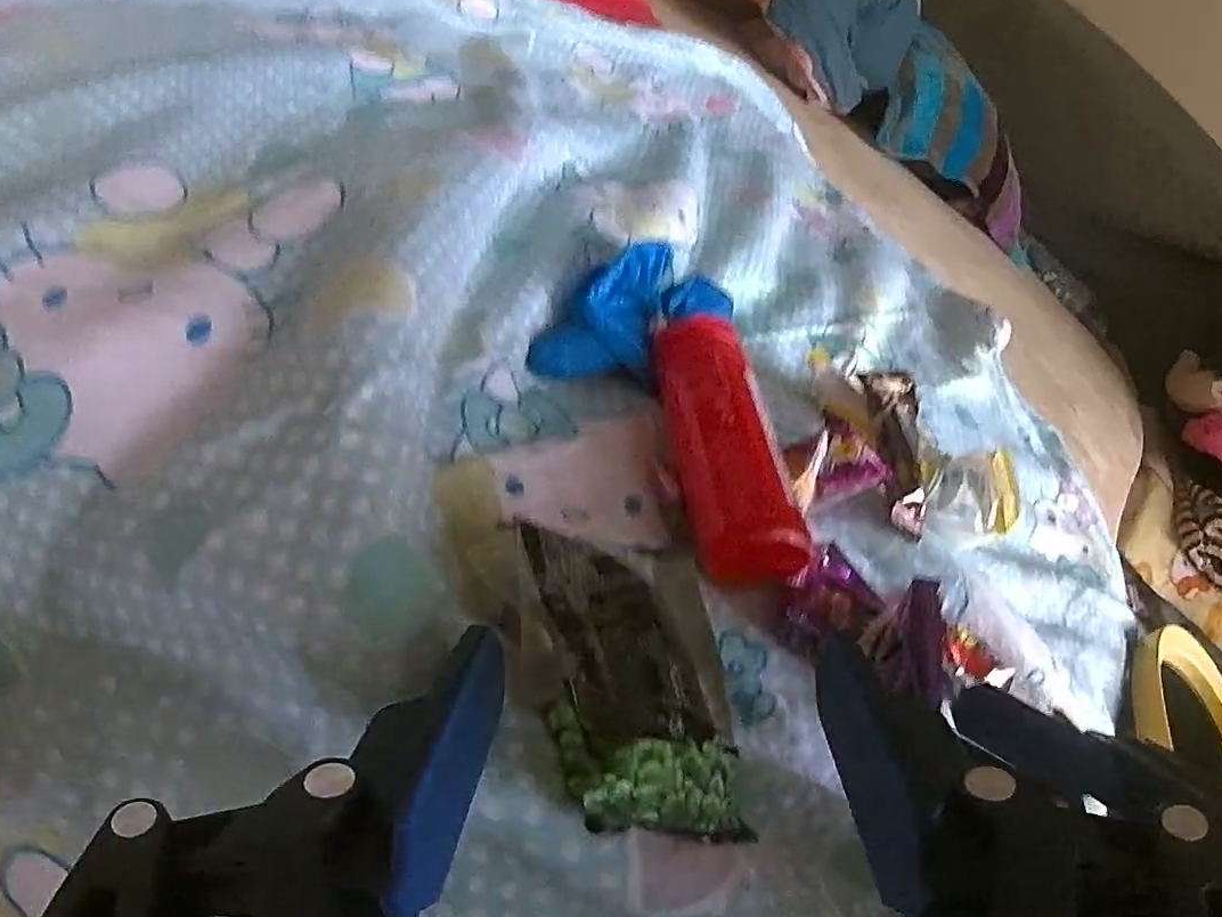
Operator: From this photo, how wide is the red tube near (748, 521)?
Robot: around 2.9 centimeters
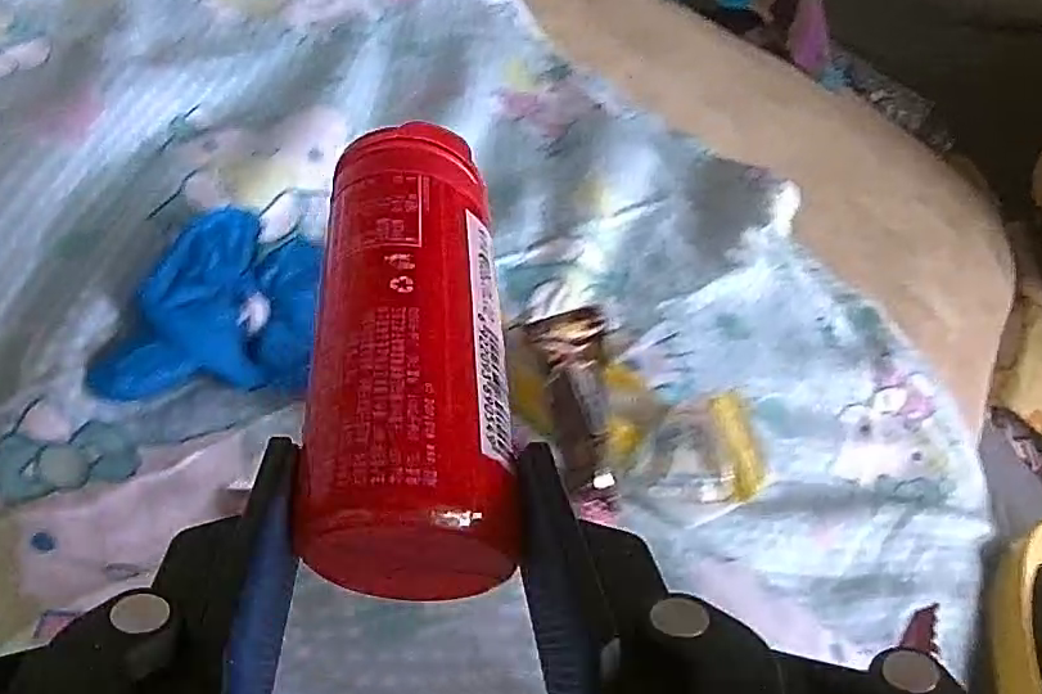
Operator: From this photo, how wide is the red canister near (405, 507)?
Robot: around 3.0 centimeters
